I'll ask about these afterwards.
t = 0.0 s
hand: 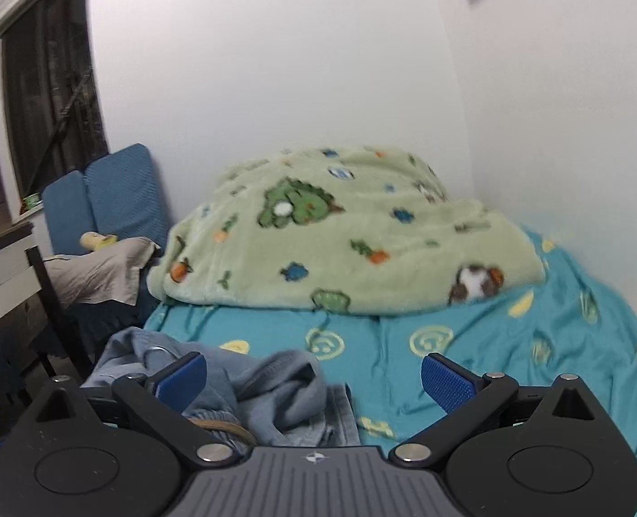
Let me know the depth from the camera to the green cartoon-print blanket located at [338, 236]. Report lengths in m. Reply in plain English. The distance from the camera to the green cartoon-print blanket located at [338, 236] is 0.697 metres.
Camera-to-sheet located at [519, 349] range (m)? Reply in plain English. The camera's distance to the sheet located at [519, 349] comes out to 0.389 metres.
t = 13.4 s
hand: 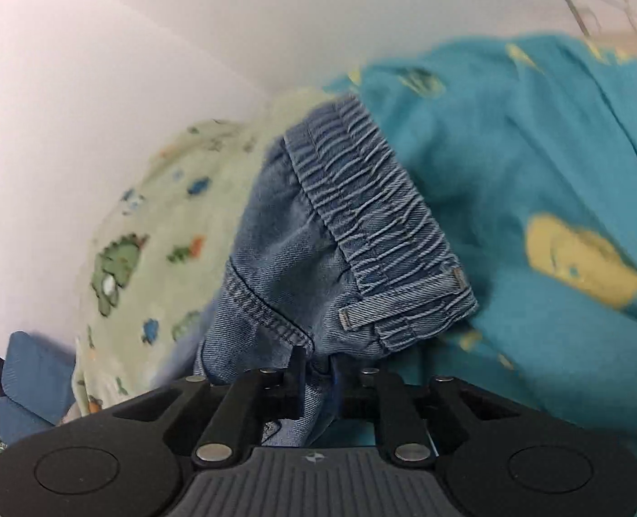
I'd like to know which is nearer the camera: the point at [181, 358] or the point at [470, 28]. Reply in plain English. In the depth comparison of the point at [181, 358] and the point at [470, 28], the closer one is the point at [470, 28].
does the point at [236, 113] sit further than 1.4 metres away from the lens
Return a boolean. false
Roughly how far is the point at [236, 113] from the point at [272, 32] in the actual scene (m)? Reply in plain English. The actual distance between the point at [236, 113] and the point at [272, 32] is close to 0.439 metres.
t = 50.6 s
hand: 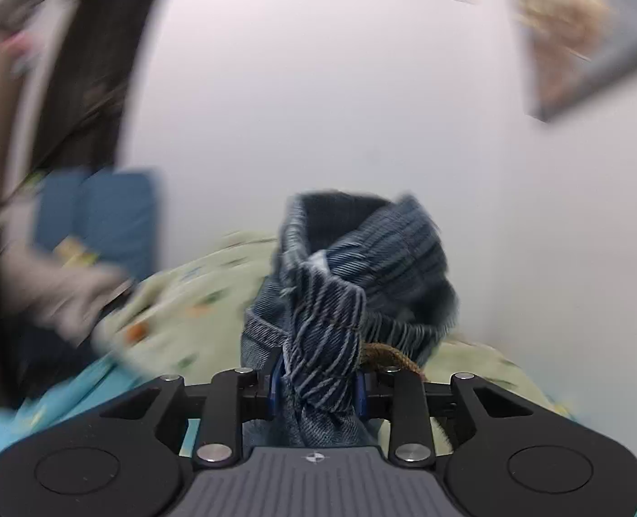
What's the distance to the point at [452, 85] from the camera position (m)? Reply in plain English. Relative to the camera, the point at [452, 85] sits at a depth of 1.066 metres.
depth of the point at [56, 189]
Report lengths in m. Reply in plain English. The distance between the lens and the point at [56, 189] is 1.070 metres.
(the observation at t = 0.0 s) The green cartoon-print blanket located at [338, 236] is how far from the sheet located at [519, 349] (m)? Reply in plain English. The Euclidean distance from the sheet located at [519, 349] to the green cartoon-print blanket located at [338, 236] measures 0.420 metres.
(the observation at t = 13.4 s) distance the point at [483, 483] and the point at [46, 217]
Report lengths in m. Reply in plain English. The actual distance between the point at [483, 483] and the point at [46, 217] is close to 1.314 metres.
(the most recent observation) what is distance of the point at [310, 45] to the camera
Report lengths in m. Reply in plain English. Relative to the camera, the point at [310, 45] sits at a depth of 1.090 metres.
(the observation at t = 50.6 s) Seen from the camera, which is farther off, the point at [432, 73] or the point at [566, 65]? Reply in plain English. Out of the point at [432, 73] and the point at [566, 65], the one further from the camera is the point at [432, 73].
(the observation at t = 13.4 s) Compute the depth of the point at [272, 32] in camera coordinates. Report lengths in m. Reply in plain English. The point at [272, 32] is at a depth of 0.665 metres.
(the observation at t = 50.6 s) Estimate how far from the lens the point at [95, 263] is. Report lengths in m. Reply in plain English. The camera's distance to the point at [95, 263] comes out to 1.049 metres.
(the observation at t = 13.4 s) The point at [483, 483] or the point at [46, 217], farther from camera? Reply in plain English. Seen from the camera, of the point at [483, 483] and the point at [46, 217] the further one is the point at [46, 217].
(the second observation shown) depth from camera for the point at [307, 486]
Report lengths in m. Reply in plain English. The depth of the point at [307, 486] is 0.048 metres.
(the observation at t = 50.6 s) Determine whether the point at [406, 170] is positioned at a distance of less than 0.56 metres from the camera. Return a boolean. false
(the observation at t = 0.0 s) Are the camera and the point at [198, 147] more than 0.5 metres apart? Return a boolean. true
